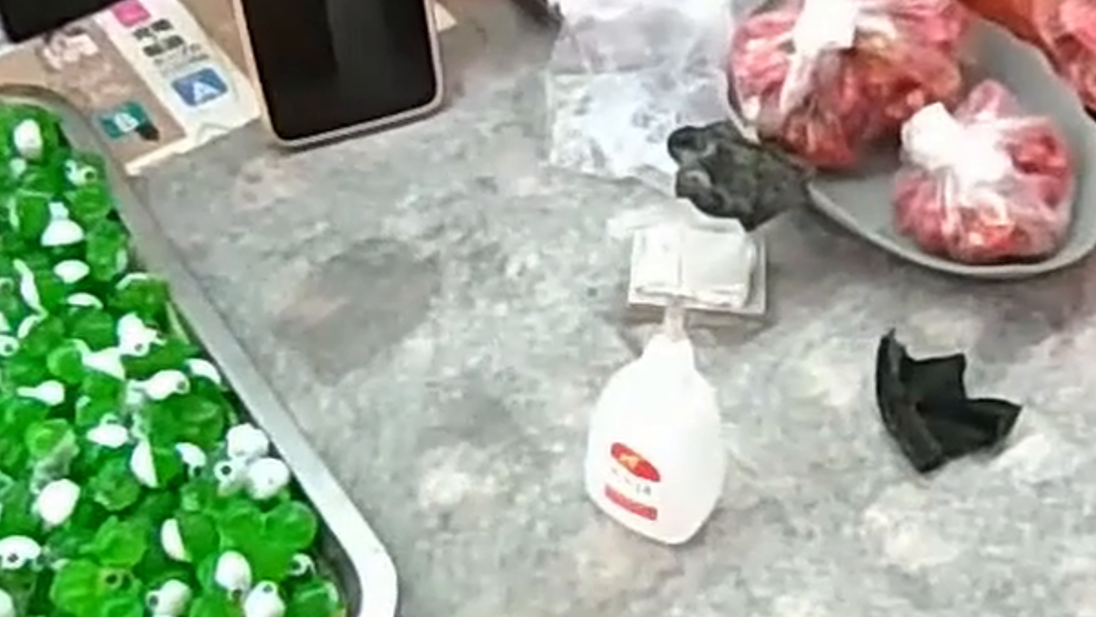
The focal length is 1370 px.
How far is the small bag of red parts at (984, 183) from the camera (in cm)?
52.3
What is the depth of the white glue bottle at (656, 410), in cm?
42.8
